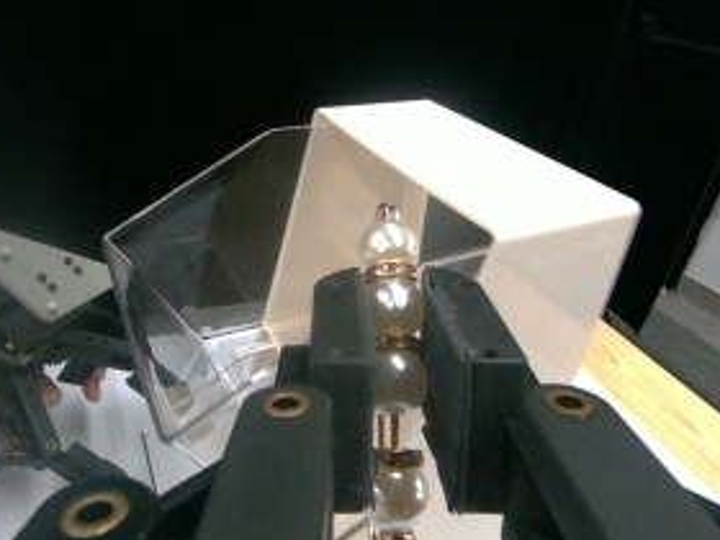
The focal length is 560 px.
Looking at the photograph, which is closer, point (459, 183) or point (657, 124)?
point (459, 183)

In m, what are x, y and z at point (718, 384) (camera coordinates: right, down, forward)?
(1.005, 0.322, 1.579)

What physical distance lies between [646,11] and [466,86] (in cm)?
43.2

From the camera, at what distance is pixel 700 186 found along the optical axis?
1.212 m

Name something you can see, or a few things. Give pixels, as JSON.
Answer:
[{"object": "box", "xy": [469, 222]}]

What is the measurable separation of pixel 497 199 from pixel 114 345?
26.3cm

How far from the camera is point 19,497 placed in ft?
1.154

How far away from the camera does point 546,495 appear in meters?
0.061

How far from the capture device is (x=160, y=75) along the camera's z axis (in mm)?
845

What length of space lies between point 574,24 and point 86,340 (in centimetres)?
121.8

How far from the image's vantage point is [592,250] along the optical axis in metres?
0.195

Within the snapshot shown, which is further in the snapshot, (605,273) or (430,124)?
(430,124)

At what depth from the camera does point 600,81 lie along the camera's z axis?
1287 mm

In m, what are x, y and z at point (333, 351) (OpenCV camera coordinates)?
(-0.004, 0.011, 0.078)

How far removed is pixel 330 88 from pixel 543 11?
49.6 centimetres

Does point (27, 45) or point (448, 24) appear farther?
point (448, 24)

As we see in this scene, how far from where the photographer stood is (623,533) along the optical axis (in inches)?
1.92

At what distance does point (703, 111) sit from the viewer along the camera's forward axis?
1.173m
